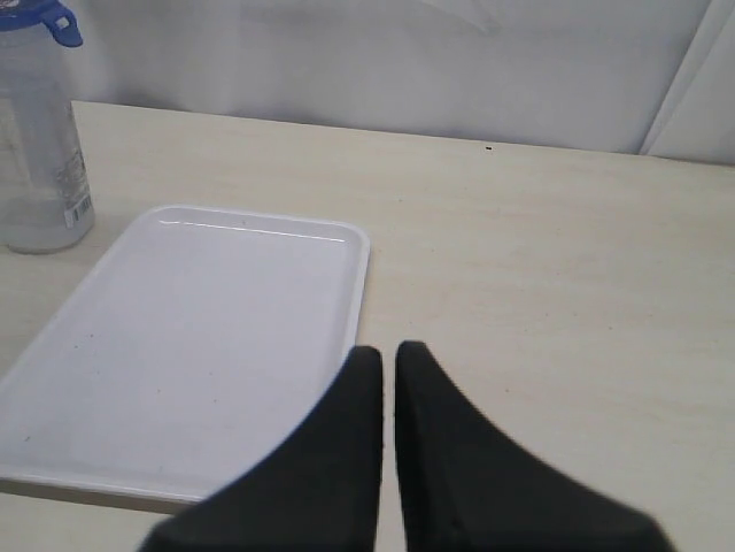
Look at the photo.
Input: please estimate depth for the point at column 335, row 207
Output: The point at column 335, row 207 is at a depth of 52 cm.
Input: Find the tray and give the pixel. Write "N/A" for anything that's not in the picture.
Output: column 196, row 334
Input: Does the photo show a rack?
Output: No
Input: Find the table and give the pixel. Write "N/A" for anything that's not in the picture.
Output: column 551, row 230
